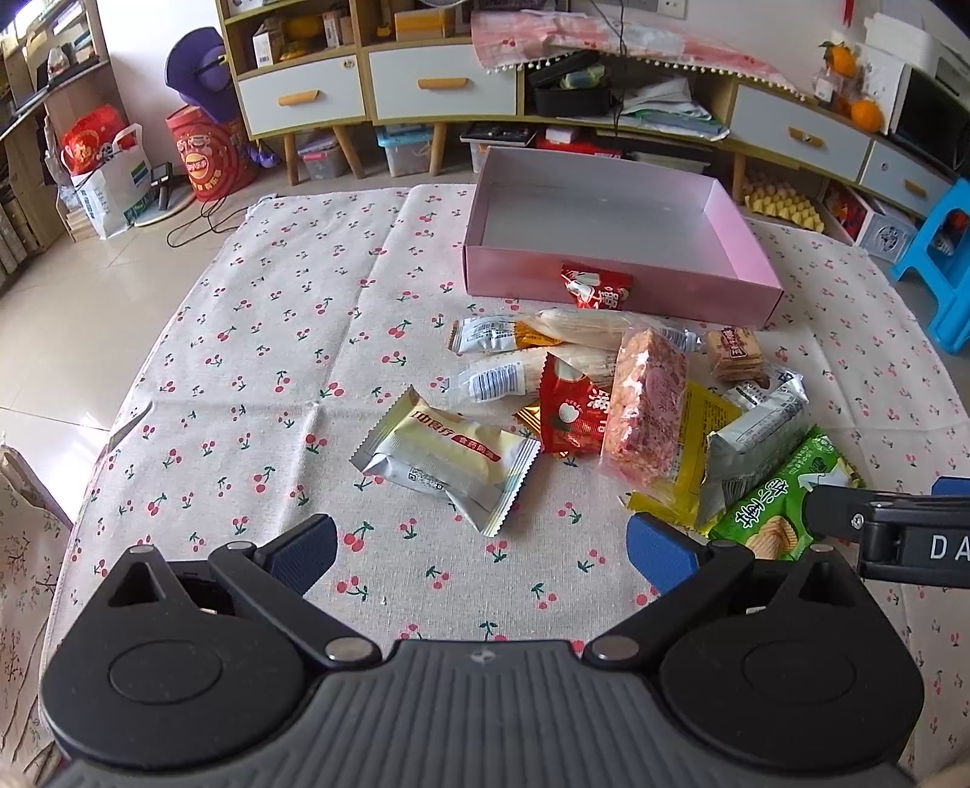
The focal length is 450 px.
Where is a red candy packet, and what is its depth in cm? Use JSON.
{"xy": [574, 406], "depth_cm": 23.2}
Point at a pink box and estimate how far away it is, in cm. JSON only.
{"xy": [544, 209], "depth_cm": 41.5}
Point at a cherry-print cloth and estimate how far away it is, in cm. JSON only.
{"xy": [331, 302], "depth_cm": 34.5}
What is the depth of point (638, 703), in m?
0.047
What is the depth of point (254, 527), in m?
0.235
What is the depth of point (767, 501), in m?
0.194
